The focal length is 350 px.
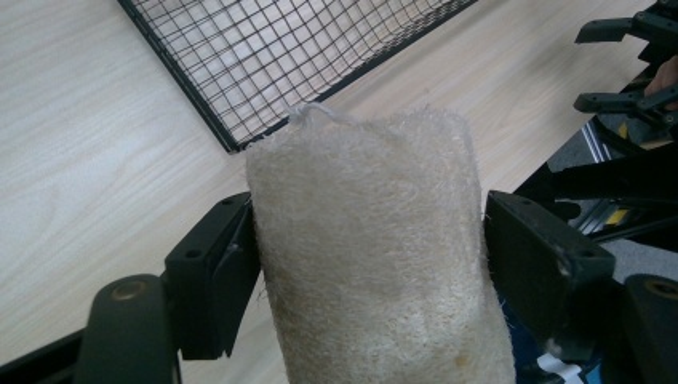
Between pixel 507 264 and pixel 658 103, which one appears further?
pixel 658 103

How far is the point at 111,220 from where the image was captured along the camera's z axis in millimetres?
248

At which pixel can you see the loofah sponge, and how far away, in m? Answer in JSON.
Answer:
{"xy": [376, 256], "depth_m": 0.076}

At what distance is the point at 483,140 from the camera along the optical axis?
36.6cm

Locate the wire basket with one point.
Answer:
[239, 96]

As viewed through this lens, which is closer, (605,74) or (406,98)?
(406,98)

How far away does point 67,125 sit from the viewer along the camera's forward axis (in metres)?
0.234

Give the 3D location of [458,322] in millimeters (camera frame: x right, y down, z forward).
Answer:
(27, 29, 78)

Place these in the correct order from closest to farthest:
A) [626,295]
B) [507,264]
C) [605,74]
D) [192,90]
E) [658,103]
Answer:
[626,295], [507,264], [192,90], [658,103], [605,74]

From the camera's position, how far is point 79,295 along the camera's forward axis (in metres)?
0.245

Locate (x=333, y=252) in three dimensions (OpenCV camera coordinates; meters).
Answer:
(-0.001, 0.013, 0.077)

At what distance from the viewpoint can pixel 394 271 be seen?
0.249 feet

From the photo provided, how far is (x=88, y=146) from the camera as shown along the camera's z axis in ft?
0.785

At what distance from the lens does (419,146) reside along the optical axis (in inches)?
2.96

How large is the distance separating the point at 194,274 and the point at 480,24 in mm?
383

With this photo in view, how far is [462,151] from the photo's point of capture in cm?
8.0

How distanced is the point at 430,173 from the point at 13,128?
277 millimetres

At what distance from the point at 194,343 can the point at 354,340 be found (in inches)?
1.32

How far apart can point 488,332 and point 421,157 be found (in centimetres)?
4.5
